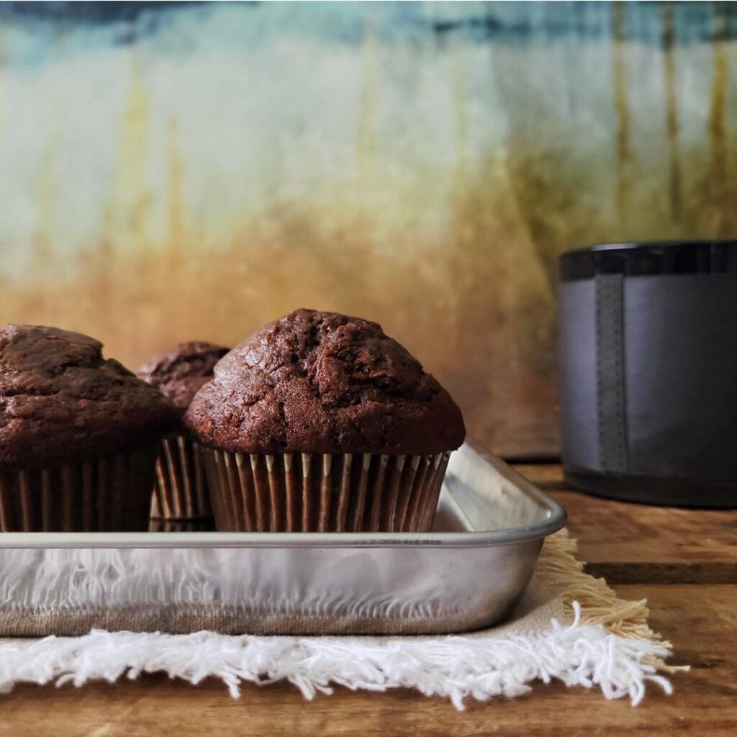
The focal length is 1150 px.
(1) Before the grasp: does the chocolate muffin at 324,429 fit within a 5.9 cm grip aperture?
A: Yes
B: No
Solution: B
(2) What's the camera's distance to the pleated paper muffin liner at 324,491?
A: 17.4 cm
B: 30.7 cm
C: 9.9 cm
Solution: B
